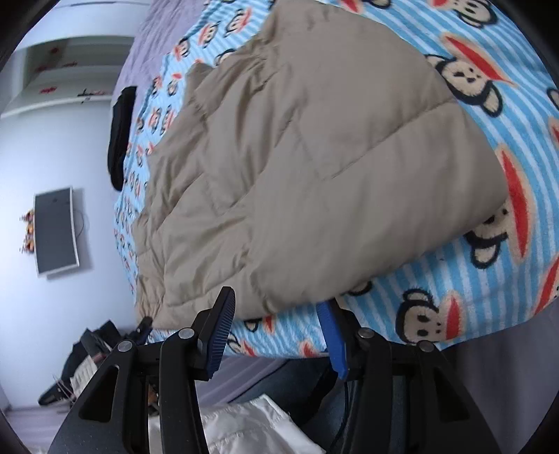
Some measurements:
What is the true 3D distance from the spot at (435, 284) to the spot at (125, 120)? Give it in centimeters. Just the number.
101.9

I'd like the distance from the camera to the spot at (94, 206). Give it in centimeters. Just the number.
139.5

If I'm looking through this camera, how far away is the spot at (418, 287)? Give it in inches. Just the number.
5.4

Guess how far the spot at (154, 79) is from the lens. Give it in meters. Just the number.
0.468

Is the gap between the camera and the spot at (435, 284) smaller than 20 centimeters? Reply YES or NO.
YES

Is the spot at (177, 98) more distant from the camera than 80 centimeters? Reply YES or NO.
NO

